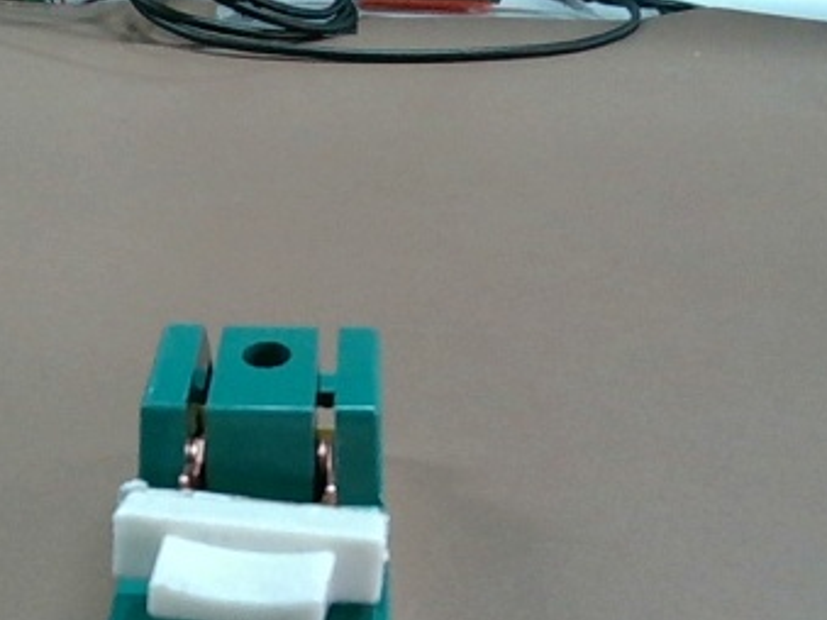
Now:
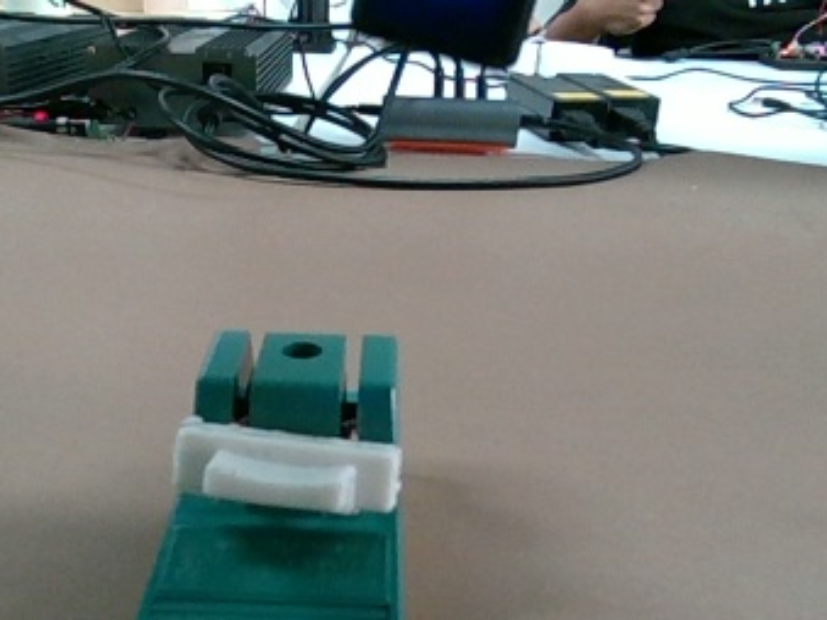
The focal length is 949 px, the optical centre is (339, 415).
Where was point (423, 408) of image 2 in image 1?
[405, 367]
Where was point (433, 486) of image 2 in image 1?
[418, 474]
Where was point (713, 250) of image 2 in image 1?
[721, 139]
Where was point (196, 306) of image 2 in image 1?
[148, 230]
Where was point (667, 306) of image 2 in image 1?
[672, 217]
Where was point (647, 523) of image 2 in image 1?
[658, 517]
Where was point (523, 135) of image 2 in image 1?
out of view
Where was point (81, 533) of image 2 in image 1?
[22, 552]
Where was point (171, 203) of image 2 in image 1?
[118, 88]
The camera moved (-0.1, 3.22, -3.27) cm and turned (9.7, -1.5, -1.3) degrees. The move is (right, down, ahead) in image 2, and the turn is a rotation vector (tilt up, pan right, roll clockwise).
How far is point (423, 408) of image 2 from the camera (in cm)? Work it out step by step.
Same point in image 1: (405, 367)
Lens distortion: small
Without the rotation = (405, 367) rotated by (-9.7, 1.5, 1.3) degrees = (430, 530)
Disparity in y = 530 − 408 = 122 px
Pixels from centre = 530 − 415 = 115 px
Depth = (focal length × move down − pixels from centre × move ahead) ÷ disparity = (949 × 3.22 − 115 × (-3.27)) ÷ 122 = (3055.78 − (-376.05)) ÷ 122 = 3431.83 ÷ 122 = 28.1 cm
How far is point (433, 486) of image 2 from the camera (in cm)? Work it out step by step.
Same point in image 1: (418, 474)
Lens distortion: small
Without the rotation = (418, 474) rotated by (-9.7, 1.5, 1.3) degrees = (442, 641)
Disparity in y = 641 − 486 = 155 px
Pixels from centre = 641 − 415 = 226 px
Depth = (focal length × move down − pixels from centre × move ahead) ÷ disparity = (949 × 3.22 − 226 × (-3.27)) ÷ 155 = (3055.78 − (-739.02)) ÷ 155 = 3794.8 ÷ 155 = 24.5 cm
